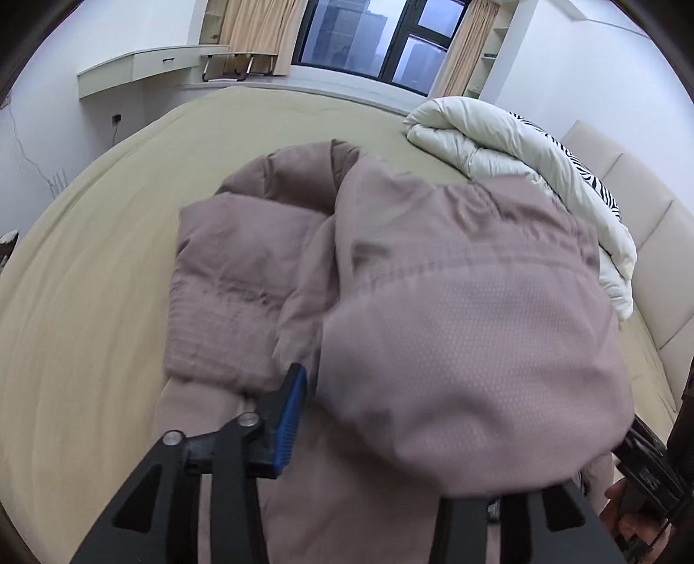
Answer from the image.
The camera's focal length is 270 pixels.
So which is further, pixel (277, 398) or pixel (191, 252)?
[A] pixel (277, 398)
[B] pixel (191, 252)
B
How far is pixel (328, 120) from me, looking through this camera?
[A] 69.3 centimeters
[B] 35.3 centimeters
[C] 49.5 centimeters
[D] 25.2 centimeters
A
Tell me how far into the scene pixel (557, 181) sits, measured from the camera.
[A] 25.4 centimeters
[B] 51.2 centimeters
B
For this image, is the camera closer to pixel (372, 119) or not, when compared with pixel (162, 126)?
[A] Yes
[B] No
B
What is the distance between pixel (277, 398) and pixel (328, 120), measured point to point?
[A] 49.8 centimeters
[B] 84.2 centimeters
B
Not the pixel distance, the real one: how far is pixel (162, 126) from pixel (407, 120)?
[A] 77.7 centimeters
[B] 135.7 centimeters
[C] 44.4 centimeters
A
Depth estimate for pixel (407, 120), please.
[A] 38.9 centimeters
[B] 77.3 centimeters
B
